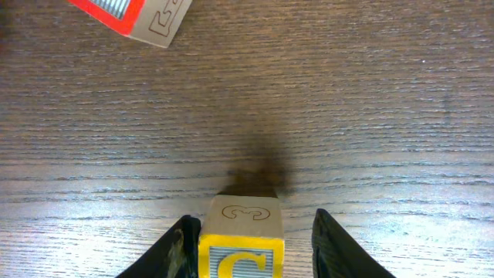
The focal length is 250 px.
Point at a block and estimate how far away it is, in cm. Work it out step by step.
Pixel: (241, 238)
Endpoints: (199, 236), (282, 236)
Apparent span = 282 - 199 = 83 px
True span ≈ 2.7 cm
Depth = focal length · true span / apparent span = 250 · 2.7 / 83 = 8.1 cm
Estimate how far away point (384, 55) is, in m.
0.10
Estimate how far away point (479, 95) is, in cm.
9.6
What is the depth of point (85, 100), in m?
0.11
